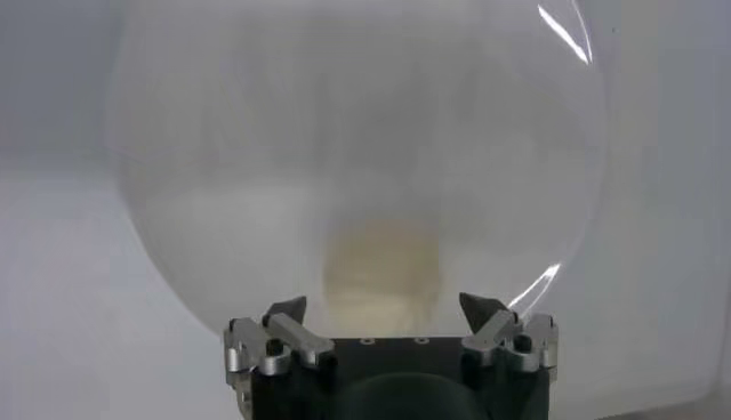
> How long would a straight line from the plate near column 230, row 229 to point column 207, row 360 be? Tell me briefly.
Estimated: 0.091 metres.
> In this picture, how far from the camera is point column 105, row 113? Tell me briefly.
0.219 metres from the camera.
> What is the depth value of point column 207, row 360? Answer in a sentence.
The depth is 0.251 metres.
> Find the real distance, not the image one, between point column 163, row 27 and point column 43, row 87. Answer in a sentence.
That's roughly 0.077 metres.
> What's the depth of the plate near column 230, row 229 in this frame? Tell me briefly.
0.239 metres from the camera.
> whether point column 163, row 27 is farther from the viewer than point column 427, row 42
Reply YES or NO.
NO.
